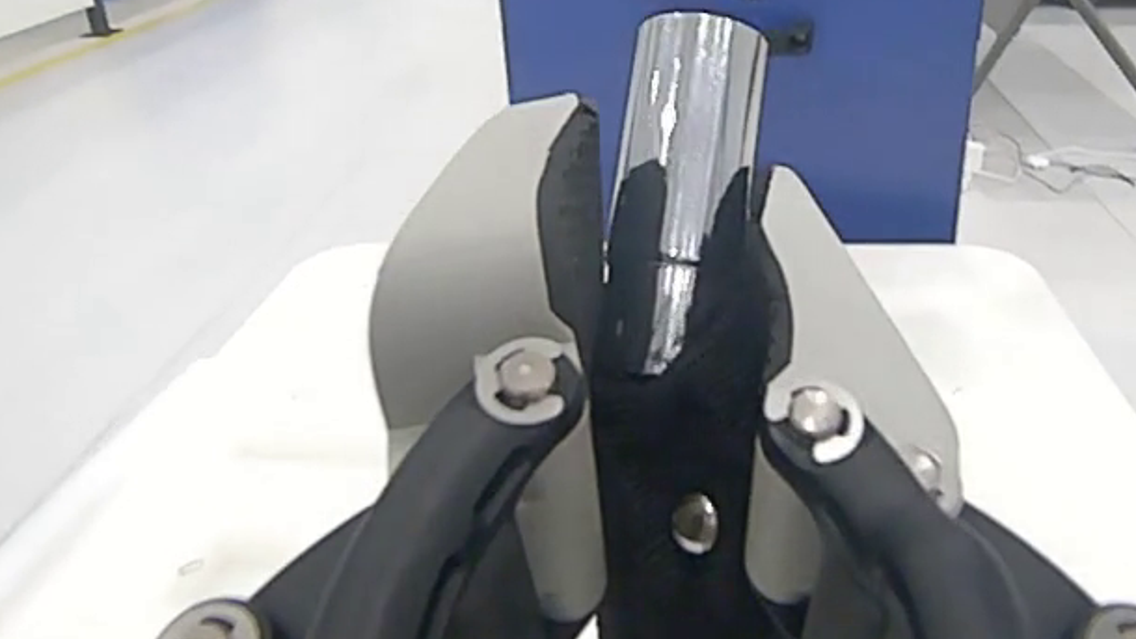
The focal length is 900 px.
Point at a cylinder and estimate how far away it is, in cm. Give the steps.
Position in the image: (688, 148)
Edges: (615, 187), (752, 202)
Size in pixels = √((752 - 615)² + (202 - 187)²) = 138 px
Physical size ≈ 1.9 cm
Distance = focal length × physical size / size in pixels = 900 × 1.9 / 138 = 12.4 cm
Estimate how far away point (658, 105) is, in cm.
12.7
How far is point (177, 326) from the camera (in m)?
1.78
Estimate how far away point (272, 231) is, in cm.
219.1
